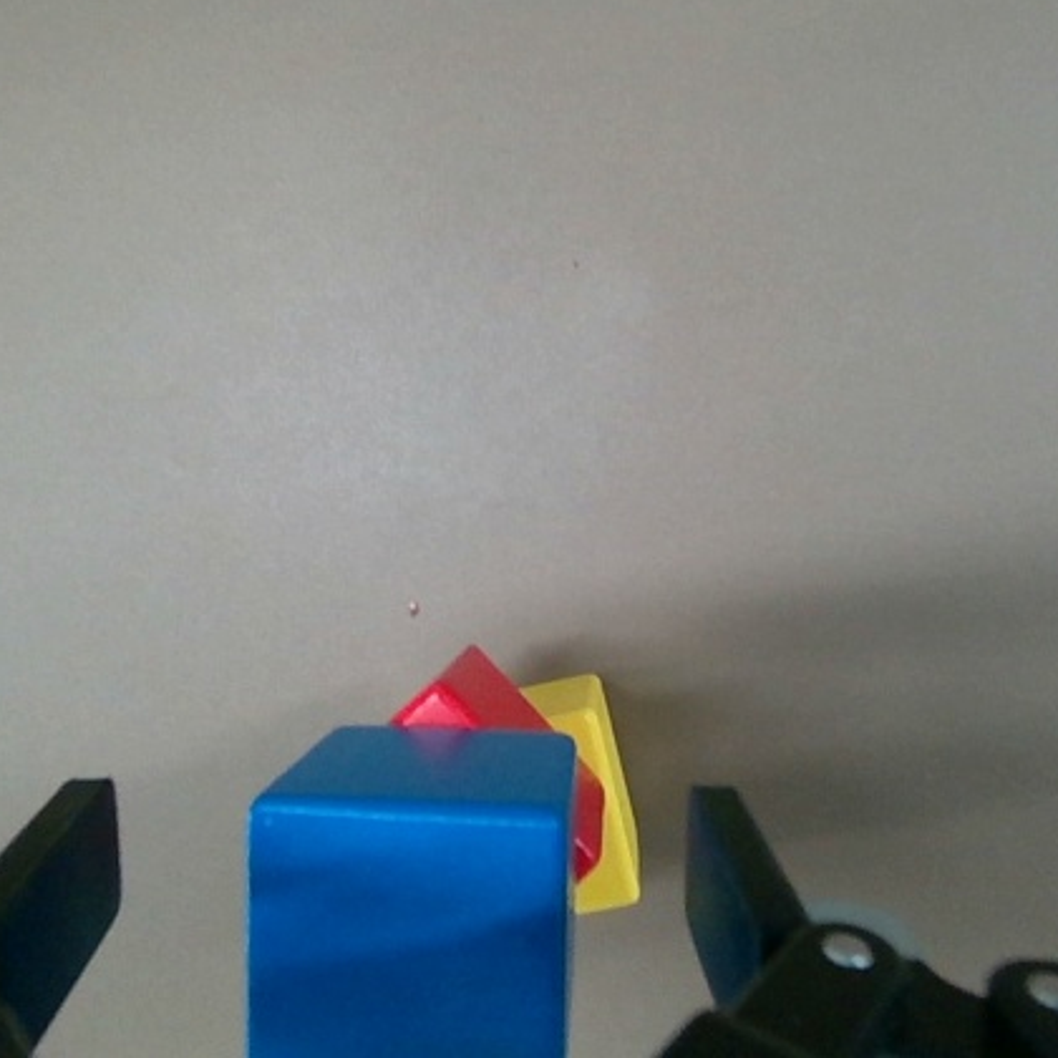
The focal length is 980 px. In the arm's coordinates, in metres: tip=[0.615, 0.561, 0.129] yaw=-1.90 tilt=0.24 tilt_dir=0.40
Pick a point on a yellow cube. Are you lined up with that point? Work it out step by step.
Yellow cube: pixel (568, 704)
Where the gripper would land: (413, 812)
Error right in the picture ≈ 0.020 m
Error up in the picture ≈ 0.000 m
Picture right, in the arm's axes = (cos(yaw), sin(yaw)) = (cos(-1.90), sin(-1.90)) = (-0.323, -0.946)
Picture up, in the arm's axes = (-sin(yaw), cos(yaw)) = (0.946, -0.323)
Move = error right × picture right + error up × picture up = 0.020 × (-0.323, -0.946) + 0.000 × (0.946, -0.323) = (-0.006, -0.019) m
New position = tip + move = (0.615, 0.561) + (-0.006, -0.019) = (0.609, 0.542) m
Distance to move = √((-0.006)² + (-0.019)²) = 0.01992 m
Lined up (within 0.02 m)? 0.01992 < 0.02, so yes
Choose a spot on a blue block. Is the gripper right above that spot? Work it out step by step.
Blue block: pixel (406, 850)
Where the gripper would land: (413, 812)
Error right in the picture ≈ 0.004 m
Error up in the picture ≈ 0.001 m
Picture right, in the arm's axes = (cos(yaw), sin(yaw)) = (cos(-1.90), sin(-1.90)) = (-0.323, -0.946)
Picture up, in the arm's axes = (-sin(yaw), cos(yaw)) = (0.946, -0.323)
Move = error right × picture right + error up × picture up = 0.004 × (-0.323, -0.946) + 0.001 × (0.946, -0.323) = (0.000, -0.004) m
New position = tip + move = (0.615, 0.561) + (0.000, -0.004) = (0.615, 0.557) m
Distance to move = √(0.000² + (-0.004)²) = 0.004 m
Lined up (within 0.02 m)? 0.004 < 0.02, so yes
